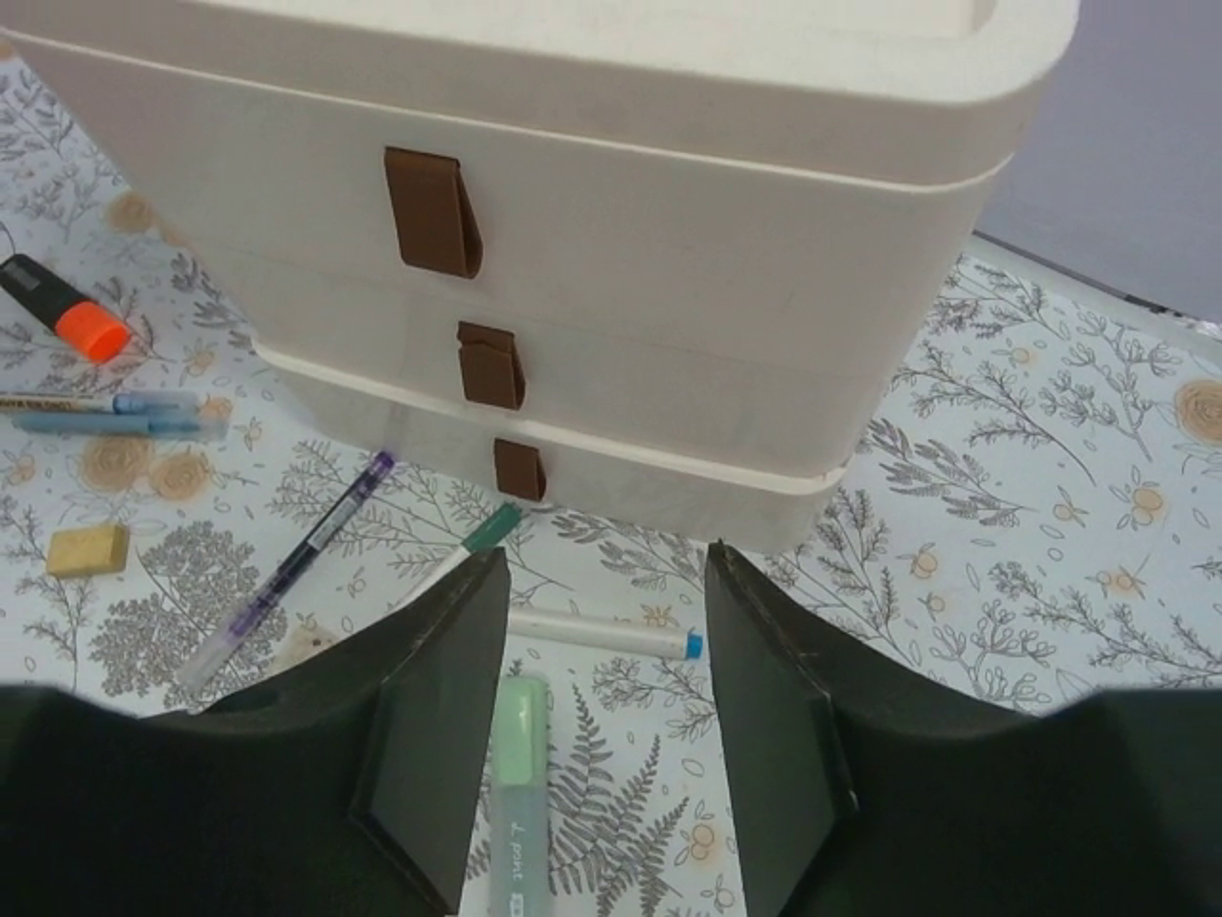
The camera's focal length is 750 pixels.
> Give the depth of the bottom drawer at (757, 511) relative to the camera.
12.5 inches
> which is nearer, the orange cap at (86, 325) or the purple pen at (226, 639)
the purple pen
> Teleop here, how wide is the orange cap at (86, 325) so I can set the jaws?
1.4 inches
